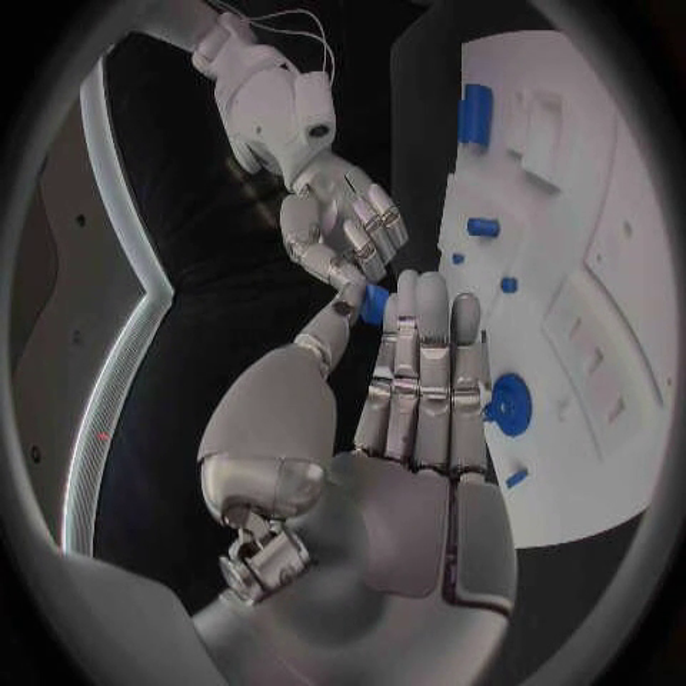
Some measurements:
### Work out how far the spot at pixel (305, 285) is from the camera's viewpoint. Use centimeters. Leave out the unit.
112.1

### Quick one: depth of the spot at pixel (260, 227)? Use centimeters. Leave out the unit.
107.1

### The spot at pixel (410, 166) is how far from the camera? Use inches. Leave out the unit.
15.3

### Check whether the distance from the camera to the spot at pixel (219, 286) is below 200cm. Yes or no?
yes

